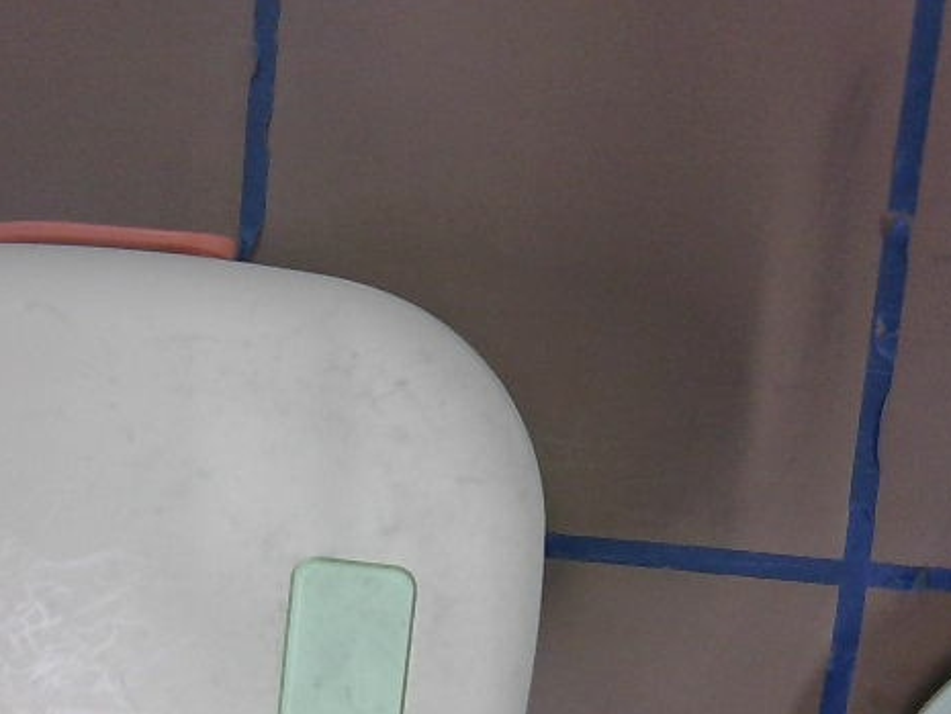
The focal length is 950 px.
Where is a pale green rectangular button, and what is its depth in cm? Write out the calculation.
Position in the image: (344, 663)
Edges: (284, 659), (406, 673)
Apparent size = √((406 - 284)² + (673 - 659)²) = 123 px
Physical size ≈ 2.6 cm
Depth = focal length · physical size / apparent size = 950 · 2.6 / 123 = 20.1 cm
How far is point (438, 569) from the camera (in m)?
0.195
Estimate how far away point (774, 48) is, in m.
0.347
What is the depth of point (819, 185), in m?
0.351
